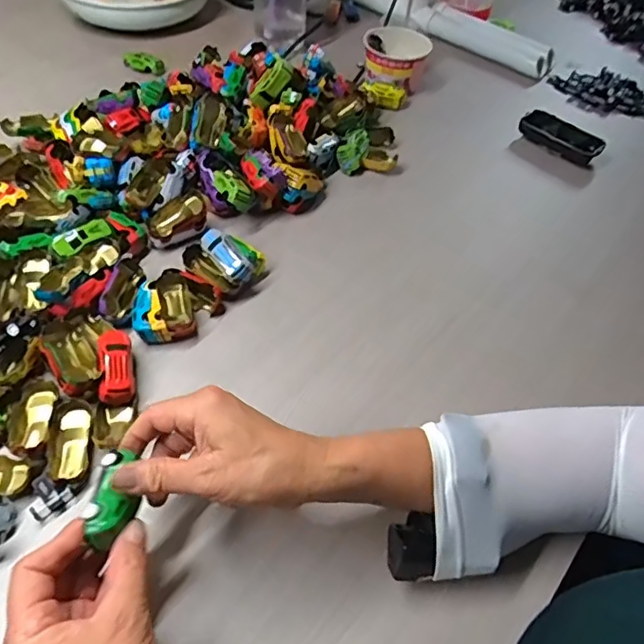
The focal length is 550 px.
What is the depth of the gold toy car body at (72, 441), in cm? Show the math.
Edges: (72, 400), (68, 483)
True span ≈ 6.6 cm
Span in pixels = √((72 − 68)² + (483 − 400)²) = 83 px
Depth = focal length × true span ÷ span in pixels = 550 × 6.6 ÷ 83 = 43.7 cm
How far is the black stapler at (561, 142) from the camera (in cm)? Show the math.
Edges: (521, 118), (598, 156)
True span ≈ 11.1 cm
Span in pixels = √((598 − 521)² + (156 − 118)²) = 86 px
Depth = focal length × true span ÷ span in pixels = 550 × 11.1 ÷ 86 = 71.0 cm
